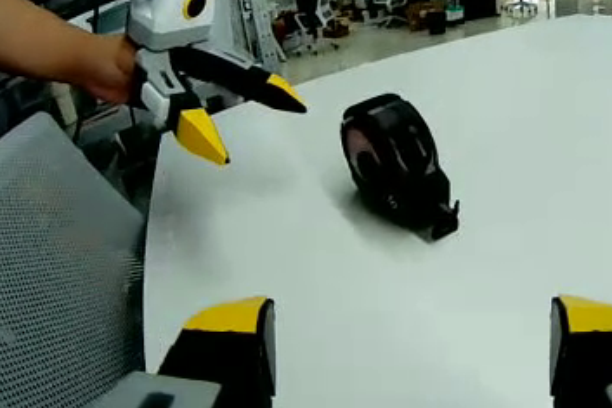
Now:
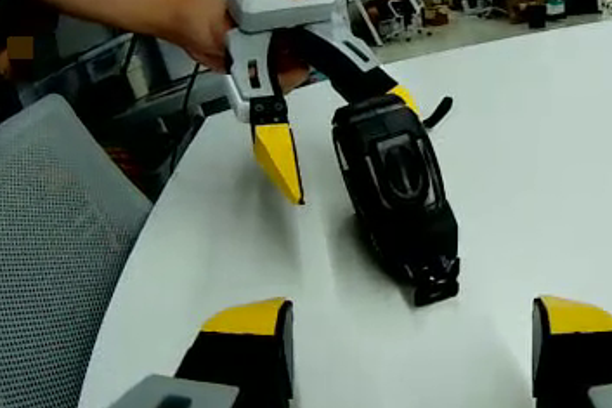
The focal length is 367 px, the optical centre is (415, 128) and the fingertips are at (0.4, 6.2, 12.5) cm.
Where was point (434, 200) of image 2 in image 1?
[434, 163]
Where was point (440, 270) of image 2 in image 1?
[444, 212]
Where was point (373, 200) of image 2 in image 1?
[395, 166]
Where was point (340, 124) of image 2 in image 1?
[356, 116]
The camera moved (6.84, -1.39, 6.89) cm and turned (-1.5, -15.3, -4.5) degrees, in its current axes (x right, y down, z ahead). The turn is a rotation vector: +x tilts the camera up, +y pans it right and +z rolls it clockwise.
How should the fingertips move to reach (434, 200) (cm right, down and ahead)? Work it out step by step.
In image 1: (434, 163)
Lens distortion: small
Corrected for the turn = (434, 163) rotated by (1.5, 15.3, 4.5) degrees = (533, 160)
Parallax in x = 533 - 434 = 99 px
Pixels from centre = 533 - 415 = 118 px
Depth = (focal length × move right - pixels from centre × move ahead) / parallax = (367 × 6.84 - 118 × 6.89) / 99 = (2510.28 - 813.02) / 99 = 1697.26 / 99 = 17.1 cm
Right of the camera = (x - centre x) × depth / focal length = (434 - 415) × 17.1 / 367 = 0.9 cm
Down from the camera = (y - centre y) × depth / focal length = (200 - 128) × 17.1 / 367 = 3.4 cm
From the fingertips = (right, down, depth) - fingertips = (0.9, 3.4, 17.1) - (0.4, 6.2, 12.5) = (0.5, -2.8, 4.6) cm
Between the fingers? no
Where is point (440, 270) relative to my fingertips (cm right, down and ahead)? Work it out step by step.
In image 1: (444, 212)
Lens distortion: small
Corrected for the turn = (444, 212) rotated by (1.5, 15.3, 4.5) degrees = (540, 212)
Parallax in x = 540 - 440 = 100 px
Pixels from centre = 540 - 415 = 125 px
Depth = (focal length × move right - pixels from centre × move ahead) / parallax = (367 × 6.84 - 125 × 6.89) / 100 = (2510.28 - 861.25) / 100 = 1649.03 / 100 = 16.5 cm
Right of the camera ≈ 1.2 cm
Down from the camera ≈ 6.7 cm
From the fingertips = (right, down, depth) - fingertips = (1.2, 6.7, 16.5) - (0.4, 6.2, 12.5) = (0.8, 0.5, 4.0) cm
Between the fingers? no
